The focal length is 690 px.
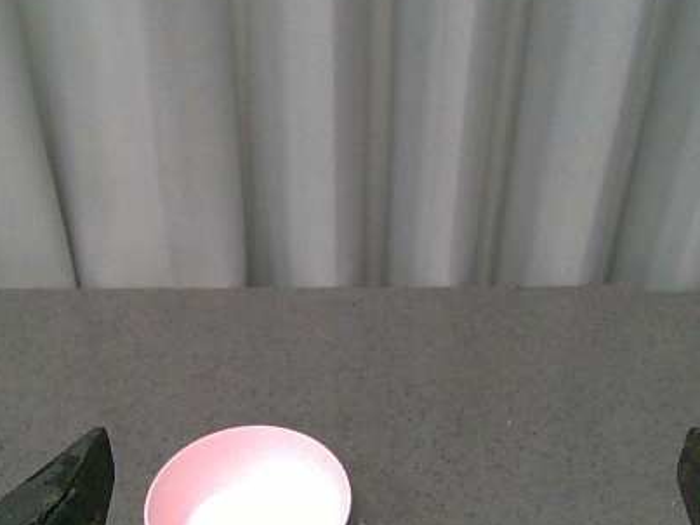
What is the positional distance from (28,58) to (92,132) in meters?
0.083

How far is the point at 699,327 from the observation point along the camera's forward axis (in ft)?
2.209

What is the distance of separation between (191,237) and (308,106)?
0.569ft

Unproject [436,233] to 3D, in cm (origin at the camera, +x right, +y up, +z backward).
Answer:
(8.7, 2.9, -70.9)

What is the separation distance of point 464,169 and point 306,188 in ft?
0.502

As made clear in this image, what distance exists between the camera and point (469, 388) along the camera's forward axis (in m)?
0.575

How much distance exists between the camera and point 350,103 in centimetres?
63.9

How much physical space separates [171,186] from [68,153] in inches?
3.97

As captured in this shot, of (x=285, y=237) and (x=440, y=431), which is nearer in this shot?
(x=440, y=431)

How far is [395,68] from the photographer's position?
2.130 feet

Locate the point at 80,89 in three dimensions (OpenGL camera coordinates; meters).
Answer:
(-0.241, 0.154, -0.614)

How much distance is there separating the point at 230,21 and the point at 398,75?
6.30 inches

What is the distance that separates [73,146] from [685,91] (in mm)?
582

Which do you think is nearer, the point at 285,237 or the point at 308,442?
the point at 308,442

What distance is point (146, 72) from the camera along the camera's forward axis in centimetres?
59.9

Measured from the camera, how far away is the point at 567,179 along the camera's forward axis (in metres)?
0.693

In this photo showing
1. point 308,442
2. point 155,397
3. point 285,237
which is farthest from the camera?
point 285,237

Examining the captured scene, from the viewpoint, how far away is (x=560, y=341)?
64.4 centimetres

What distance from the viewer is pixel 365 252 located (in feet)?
2.406

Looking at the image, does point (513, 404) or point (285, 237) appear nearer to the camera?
point (513, 404)

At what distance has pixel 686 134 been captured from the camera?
0.687 m

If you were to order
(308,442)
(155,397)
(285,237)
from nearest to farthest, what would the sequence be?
(308,442)
(155,397)
(285,237)

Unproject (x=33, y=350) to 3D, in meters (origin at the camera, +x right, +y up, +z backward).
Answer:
(-0.284, -0.079, -0.608)
